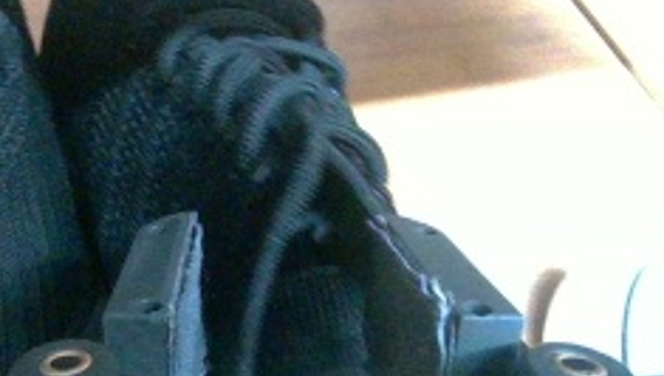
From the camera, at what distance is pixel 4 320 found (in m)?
0.110

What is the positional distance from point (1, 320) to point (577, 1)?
14.93 inches

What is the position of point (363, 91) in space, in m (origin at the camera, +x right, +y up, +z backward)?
(0.013, 0.043, -0.293)

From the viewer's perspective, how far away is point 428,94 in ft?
1.008

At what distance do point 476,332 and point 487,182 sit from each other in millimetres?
220

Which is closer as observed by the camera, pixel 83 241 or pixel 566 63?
pixel 83 241

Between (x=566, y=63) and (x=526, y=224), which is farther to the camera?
(x=566, y=63)

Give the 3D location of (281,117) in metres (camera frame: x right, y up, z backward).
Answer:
(-0.009, 0.012, -0.105)

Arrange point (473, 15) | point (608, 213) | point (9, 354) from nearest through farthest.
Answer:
point (9, 354) < point (608, 213) < point (473, 15)

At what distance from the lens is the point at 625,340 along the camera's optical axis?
21.7 cm

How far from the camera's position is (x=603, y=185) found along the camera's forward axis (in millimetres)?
317

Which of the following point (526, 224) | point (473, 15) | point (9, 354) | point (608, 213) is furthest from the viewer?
point (473, 15)

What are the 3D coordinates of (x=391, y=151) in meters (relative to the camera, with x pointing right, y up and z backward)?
(0.024, 0.015, -0.278)

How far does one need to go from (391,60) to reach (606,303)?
0.148 m

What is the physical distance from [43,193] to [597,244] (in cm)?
25.6

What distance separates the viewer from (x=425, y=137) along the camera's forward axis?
0.955 feet

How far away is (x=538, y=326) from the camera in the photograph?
0.846 feet

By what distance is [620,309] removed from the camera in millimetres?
223

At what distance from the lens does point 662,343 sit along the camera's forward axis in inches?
8.57

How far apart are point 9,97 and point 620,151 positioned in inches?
12.21

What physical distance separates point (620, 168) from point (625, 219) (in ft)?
0.095

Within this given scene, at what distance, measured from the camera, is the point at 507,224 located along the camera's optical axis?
0.280 m
